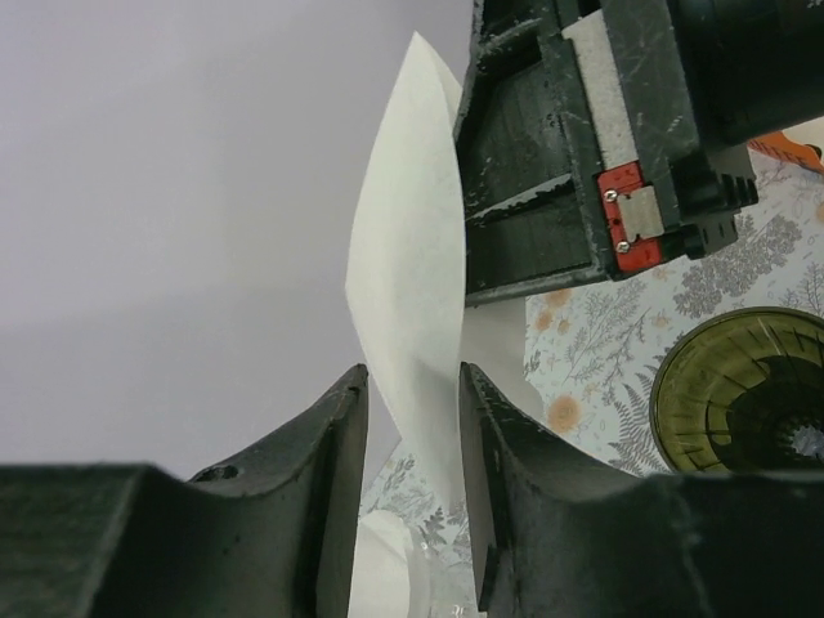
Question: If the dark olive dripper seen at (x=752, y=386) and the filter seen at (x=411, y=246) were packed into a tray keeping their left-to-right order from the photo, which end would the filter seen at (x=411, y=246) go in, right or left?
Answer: left

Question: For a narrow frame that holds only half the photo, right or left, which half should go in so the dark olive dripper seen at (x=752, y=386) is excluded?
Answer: left

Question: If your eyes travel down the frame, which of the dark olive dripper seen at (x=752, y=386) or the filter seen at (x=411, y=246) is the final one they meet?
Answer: the dark olive dripper

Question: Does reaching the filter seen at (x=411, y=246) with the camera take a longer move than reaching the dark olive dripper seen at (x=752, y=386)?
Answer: no

